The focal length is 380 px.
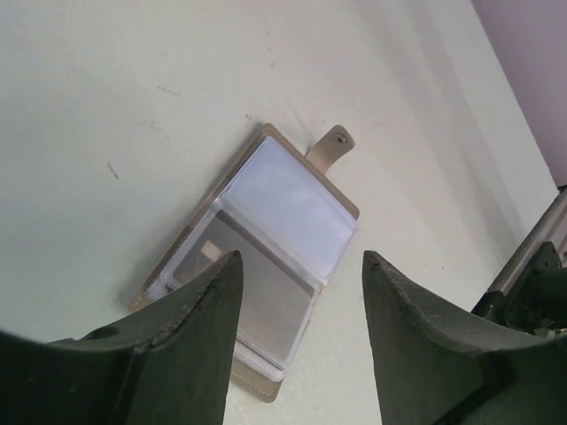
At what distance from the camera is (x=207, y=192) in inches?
9.70

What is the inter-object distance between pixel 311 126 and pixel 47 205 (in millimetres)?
197

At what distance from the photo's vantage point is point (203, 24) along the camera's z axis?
0.280 meters

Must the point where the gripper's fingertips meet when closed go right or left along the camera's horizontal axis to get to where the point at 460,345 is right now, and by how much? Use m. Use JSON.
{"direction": "right", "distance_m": 0.019}

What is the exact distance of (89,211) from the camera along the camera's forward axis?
206 millimetres

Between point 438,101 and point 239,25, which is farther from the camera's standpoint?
point 438,101

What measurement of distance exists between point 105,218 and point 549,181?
0.647 meters

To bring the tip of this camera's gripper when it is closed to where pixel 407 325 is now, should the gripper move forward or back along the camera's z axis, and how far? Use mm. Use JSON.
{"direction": "back", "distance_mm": 69}

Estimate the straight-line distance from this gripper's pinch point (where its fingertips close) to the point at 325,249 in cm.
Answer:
12.6

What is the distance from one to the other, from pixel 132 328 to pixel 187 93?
0.211 meters

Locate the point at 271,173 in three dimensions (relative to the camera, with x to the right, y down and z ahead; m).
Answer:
(-0.008, -0.027, 0.264)

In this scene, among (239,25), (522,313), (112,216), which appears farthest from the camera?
(522,313)

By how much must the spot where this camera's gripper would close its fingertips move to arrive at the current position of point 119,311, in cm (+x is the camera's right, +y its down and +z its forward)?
(-9.2, 3.3, 5.1)

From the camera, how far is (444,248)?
375 millimetres

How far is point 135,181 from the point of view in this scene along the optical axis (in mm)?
223

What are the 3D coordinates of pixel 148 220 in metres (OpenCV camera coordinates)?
(-0.076, 0.005, 0.221)

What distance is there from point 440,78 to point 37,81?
0.429 metres

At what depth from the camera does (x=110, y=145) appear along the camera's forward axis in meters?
0.221

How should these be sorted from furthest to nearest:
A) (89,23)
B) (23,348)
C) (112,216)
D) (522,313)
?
(522,313)
(89,23)
(112,216)
(23,348)

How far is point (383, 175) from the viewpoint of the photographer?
0.350 metres

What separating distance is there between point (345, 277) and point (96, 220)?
176 mm

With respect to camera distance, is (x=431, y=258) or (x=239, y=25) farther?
(x=431, y=258)

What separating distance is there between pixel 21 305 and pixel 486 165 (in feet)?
1.620

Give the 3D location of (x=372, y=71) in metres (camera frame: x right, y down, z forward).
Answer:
(0.092, -0.146, 0.387)

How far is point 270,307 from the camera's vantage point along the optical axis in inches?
9.32

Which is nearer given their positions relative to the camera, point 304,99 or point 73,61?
point 73,61

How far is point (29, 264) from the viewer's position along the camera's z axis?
0.607 ft
